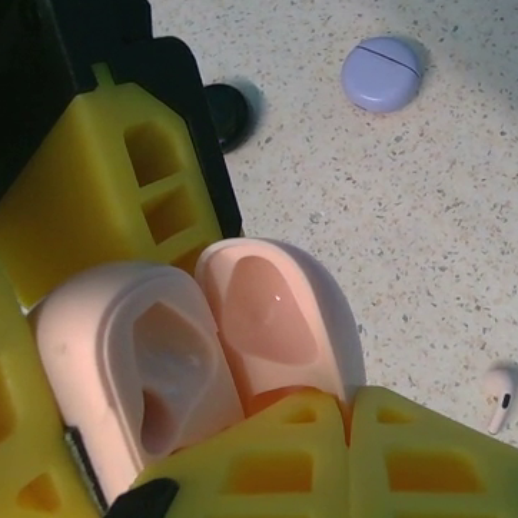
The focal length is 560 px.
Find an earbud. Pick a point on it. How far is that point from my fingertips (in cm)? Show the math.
Where the fingertips would meet: pixel (349, 417), depth ≈ 9.3 cm
Earbud: pixel (502, 378), depth ≈ 28.8 cm
Forward = object depth - fingertip depth = 28.8 - 9.3 = 19.5 cm
Right of the fingertips ≈ 8.2 cm
Down from the fingertips ≈ 5.3 cm
Straight-line distance = sqrt(forward^2 + right^2 + down^2) = sqrt(19.5^2 + 8.2^2 + 5.3^2) = 21.8 cm
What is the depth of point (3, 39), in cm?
9.4
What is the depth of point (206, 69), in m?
0.396
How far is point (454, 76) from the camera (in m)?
0.354
